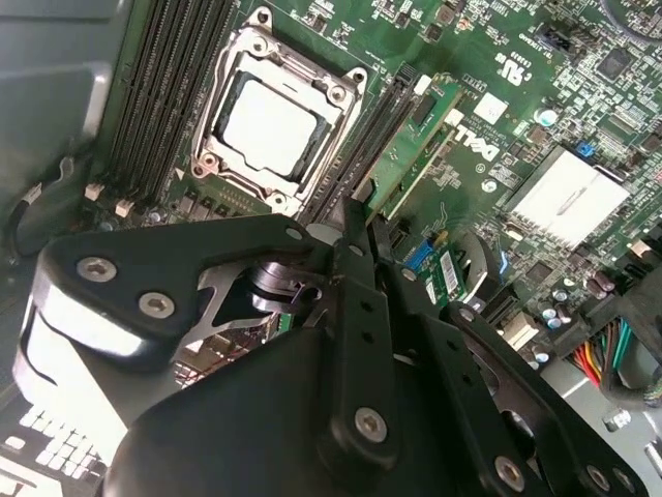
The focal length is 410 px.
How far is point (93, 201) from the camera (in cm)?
26.8
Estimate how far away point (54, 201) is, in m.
0.243
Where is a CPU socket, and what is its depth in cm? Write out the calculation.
Pixel: (279, 118)
Opposite edges: (236, 185), (304, 57)
Apparent size = sqrt((304 - 236)^2 + (185 - 57)^2) = 145 px
Actual size: about 8.1 cm
Depth = focal length * actual size / apparent size = 410 * 8.1 / 145 = 22.9 cm
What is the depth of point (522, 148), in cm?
21.6
